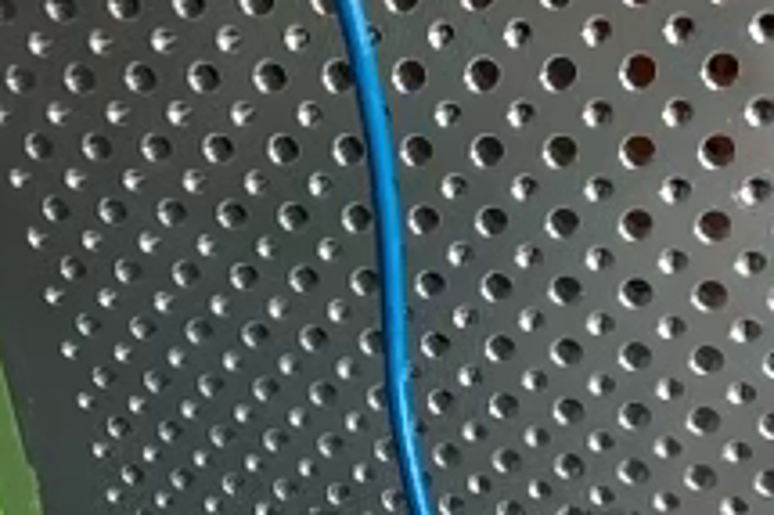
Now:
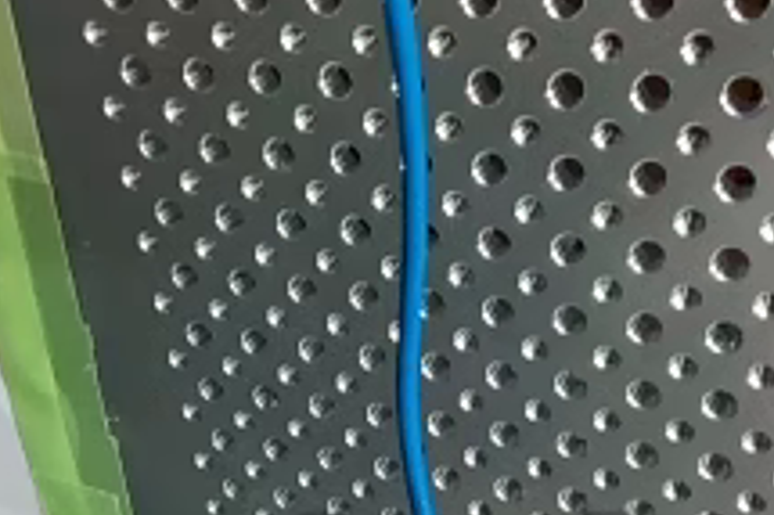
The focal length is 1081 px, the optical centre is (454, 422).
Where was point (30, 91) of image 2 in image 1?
out of view
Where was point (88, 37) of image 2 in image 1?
[31, 241]
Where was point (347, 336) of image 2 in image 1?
[263, 473]
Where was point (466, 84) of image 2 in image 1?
[350, 279]
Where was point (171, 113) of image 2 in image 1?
[104, 299]
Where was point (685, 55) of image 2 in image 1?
[519, 259]
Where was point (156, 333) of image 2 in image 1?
[95, 474]
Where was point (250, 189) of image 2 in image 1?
[174, 357]
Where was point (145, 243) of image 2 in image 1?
[84, 401]
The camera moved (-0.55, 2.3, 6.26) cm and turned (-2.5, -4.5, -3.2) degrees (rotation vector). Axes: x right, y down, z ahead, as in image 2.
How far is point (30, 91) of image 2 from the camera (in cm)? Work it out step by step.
Same point in image 1: out of view, so can't triangulate
Depth ~ 31.0 cm
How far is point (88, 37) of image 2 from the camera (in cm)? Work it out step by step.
Same point in image 1: (31, 241)
Lens distortion: small
Corrected for the turn = (31, 241) rotated by (2.5, 4.5, 3.2) degrees = (135, 177)
Shift in y = 177 - 37 = 140 px
Pixels from centre = 177 - 422 = -245 px
Depth = (focal length * move down - pixels from centre * move ahead) / shift = (1081 * 2.3 - (-245) * 6.26) / 140 = (2486.3 - (-1533.7)) / 140 = 4020 / 140 = 28.7 cm
